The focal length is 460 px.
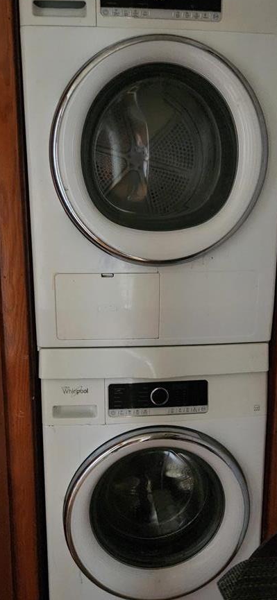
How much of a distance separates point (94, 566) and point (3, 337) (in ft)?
2.01

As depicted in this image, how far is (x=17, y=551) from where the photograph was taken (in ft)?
3.87

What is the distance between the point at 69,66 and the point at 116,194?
29cm

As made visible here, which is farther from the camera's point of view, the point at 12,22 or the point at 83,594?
the point at 83,594

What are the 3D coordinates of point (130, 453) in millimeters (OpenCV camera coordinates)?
(-21, 383, 1138)

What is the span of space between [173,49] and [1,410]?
906 millimetres

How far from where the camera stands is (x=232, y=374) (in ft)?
3.79

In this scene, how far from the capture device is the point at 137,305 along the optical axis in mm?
1097

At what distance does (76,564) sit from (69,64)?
3.89 ft

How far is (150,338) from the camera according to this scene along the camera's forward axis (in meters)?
1.11

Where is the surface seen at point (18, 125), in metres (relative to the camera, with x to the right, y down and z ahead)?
(-0.27, -0.39, 1.04)

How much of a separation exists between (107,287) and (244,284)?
0.33 metres

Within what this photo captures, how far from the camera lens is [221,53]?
104cm

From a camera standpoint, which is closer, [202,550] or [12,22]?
[12,22]

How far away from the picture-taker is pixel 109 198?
1097 mm

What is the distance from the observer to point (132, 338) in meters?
1.11

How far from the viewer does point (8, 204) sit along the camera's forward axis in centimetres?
105

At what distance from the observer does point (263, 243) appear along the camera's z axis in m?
1.12

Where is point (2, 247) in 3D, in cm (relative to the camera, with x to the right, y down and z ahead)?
(-31, -12, 107)

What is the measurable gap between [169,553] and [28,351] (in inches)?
26.1
